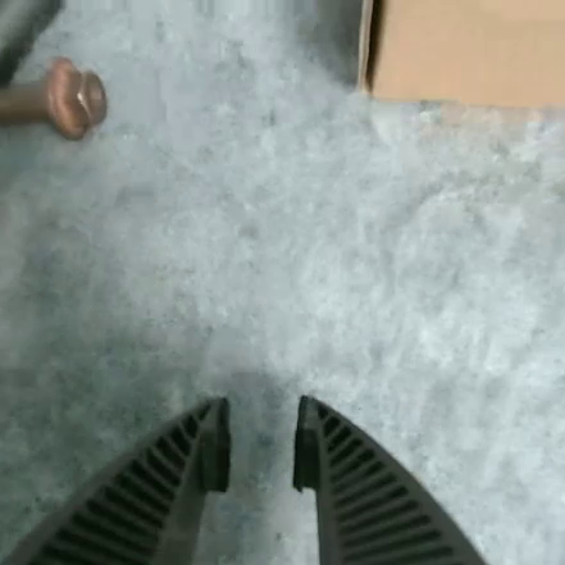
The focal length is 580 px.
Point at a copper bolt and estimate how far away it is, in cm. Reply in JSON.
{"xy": [69, 99], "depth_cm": 14.5}
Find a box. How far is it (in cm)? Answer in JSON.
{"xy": [542, 54], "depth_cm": 12.7}
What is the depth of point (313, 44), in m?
0.156
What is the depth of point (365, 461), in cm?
10.6
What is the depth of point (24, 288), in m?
0.148
